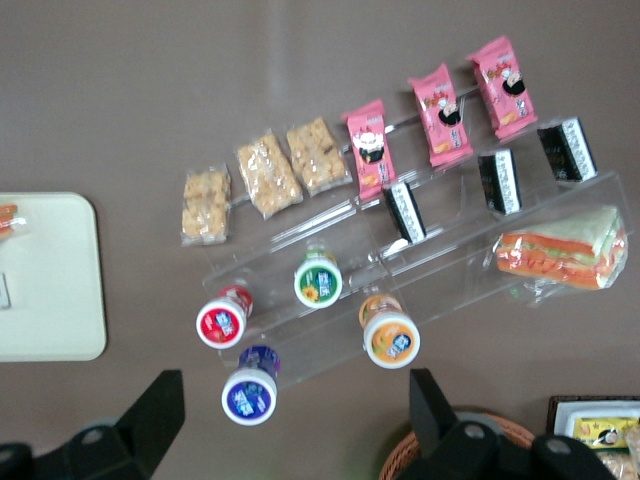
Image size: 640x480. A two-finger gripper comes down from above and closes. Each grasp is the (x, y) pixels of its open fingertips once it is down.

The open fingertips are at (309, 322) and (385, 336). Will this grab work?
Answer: No

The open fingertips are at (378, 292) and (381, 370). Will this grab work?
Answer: Yes

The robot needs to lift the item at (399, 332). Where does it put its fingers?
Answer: [[355, 345], [420, 317]]

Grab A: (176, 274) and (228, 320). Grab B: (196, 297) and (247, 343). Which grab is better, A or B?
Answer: B

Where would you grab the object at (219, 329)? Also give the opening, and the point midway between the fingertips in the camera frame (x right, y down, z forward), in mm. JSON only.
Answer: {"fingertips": [[200, 299], [252, 334]], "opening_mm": 77, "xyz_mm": [-119, 93, 471]}

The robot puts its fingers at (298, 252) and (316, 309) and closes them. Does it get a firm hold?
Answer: Yes

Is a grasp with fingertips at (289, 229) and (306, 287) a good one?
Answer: No

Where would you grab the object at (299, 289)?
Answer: [[290, 288], [348, 272]]

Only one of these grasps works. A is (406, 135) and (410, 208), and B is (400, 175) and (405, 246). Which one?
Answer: B

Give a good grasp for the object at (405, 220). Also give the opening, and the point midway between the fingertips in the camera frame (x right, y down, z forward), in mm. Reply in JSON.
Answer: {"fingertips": [[383, 219], [420, 204]], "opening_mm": 51, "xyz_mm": [97, -36, 484]}

